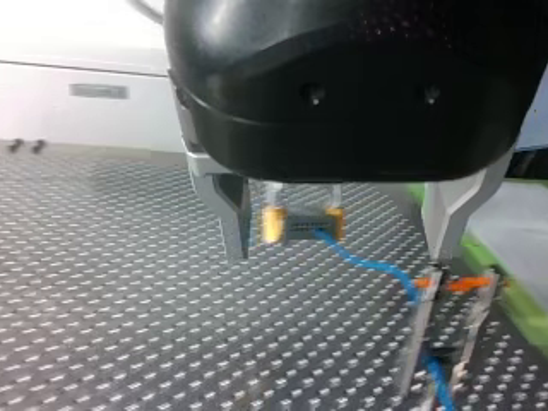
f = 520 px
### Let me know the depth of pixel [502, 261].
23.2 inches

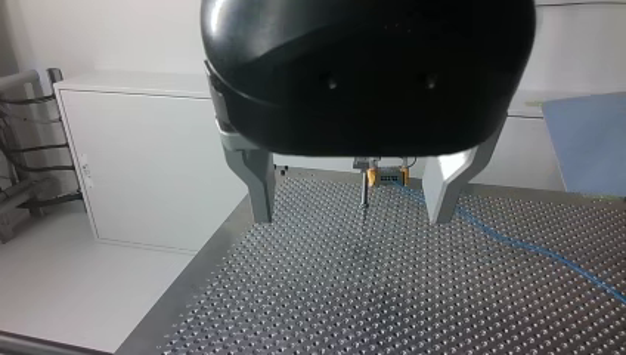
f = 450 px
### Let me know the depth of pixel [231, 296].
26.0 inches

